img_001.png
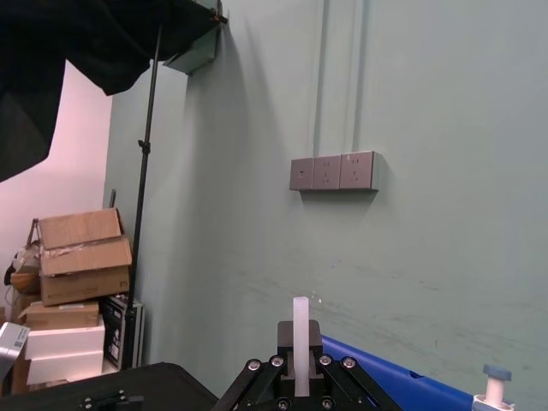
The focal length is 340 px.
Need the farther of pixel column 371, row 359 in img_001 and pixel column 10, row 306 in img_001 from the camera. Pixel column 10, row 306 in img_001, I'd say.
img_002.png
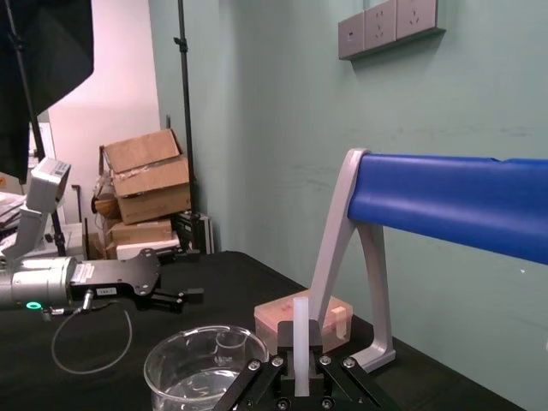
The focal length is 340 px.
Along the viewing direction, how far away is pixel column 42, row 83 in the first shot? 43.7 in or so.
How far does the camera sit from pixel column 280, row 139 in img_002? Estimated at 45.8 in.
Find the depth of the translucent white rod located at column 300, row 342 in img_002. About 5.9 in.
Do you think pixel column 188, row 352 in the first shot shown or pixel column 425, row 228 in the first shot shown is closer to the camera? That's pixel column 425, row 228 in the first shot shown.
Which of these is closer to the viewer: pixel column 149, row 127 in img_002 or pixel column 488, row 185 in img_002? Pretty sure it's pixel column 488, row 185 in img_002.
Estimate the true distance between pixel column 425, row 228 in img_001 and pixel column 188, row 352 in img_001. ~43.2 in
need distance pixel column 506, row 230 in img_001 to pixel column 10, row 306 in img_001 99.3 in
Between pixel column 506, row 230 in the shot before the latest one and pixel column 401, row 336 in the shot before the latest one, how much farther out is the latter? Pixel column 401, row 336 in the shot before the latest one is 5.0 in farther back.
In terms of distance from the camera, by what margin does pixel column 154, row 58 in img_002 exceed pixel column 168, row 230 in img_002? It's 25.3 in farther away.
